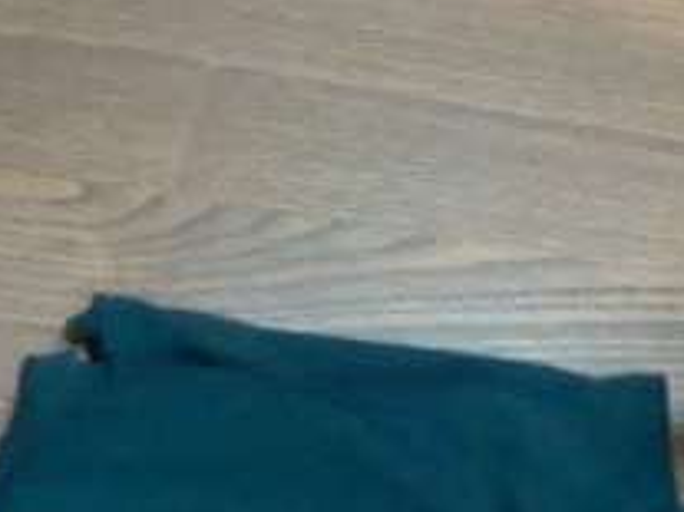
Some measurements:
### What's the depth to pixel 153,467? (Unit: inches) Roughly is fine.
19 inches

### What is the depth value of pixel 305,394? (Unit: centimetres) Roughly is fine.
52 centimetres

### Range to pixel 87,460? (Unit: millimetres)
476 millimetres

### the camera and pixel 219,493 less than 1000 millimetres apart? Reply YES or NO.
YES

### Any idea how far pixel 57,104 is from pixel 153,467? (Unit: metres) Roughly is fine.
0.21 metres

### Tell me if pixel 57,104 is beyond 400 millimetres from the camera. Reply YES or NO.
YES

